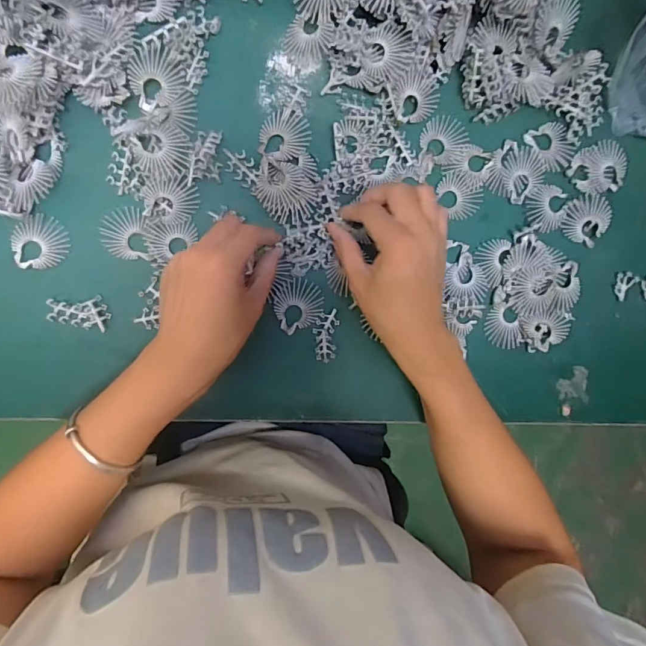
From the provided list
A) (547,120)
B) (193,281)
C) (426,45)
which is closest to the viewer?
(193,281)

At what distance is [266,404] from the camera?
35.1 cm

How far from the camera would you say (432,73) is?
0.336m

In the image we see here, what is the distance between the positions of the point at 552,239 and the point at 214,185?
11.60 inches

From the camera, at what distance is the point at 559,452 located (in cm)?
123.8

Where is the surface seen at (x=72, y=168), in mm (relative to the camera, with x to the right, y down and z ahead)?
(-194, -120, 310)

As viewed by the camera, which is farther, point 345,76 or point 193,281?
point 345,76

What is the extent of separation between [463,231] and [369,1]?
0.628 ft

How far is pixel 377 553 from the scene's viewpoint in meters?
0.231

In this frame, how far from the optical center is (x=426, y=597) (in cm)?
21.8

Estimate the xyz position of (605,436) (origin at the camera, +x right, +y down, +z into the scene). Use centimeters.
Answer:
(79.1, 31.6, 125.5)

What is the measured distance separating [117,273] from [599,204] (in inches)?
16.11

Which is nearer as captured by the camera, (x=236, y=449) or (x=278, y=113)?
(x=278, y=113)

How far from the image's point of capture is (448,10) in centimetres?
30.9

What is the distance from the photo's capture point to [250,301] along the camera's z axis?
0.928 feet

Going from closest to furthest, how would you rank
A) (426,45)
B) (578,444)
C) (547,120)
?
(426,45), (547,120), (578,444)

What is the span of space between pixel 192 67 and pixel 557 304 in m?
0.359

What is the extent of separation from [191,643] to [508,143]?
0.403 metres

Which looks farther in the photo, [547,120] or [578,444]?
[578,444]

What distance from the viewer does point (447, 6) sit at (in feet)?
1.006

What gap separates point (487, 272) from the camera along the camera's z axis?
0.372 metres

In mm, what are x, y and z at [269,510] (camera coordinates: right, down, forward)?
(-32, 109, 249)

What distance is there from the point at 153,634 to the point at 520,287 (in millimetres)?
349
